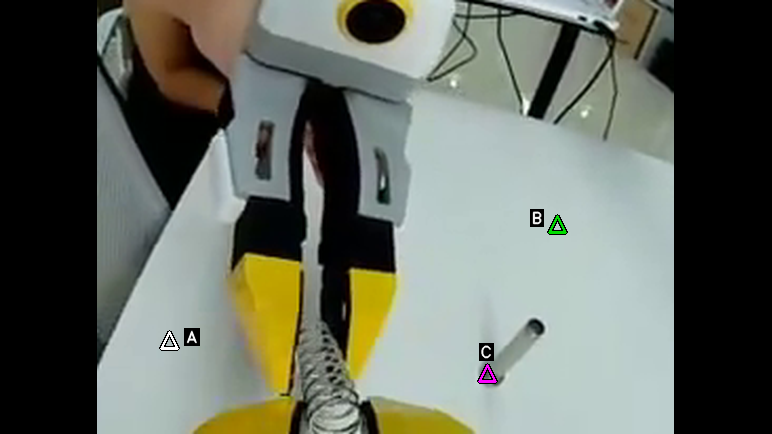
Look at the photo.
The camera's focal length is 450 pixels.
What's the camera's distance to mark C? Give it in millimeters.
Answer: 263
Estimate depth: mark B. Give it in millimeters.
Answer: 412
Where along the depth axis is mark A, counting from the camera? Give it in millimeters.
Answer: 228
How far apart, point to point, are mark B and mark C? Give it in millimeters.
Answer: 201
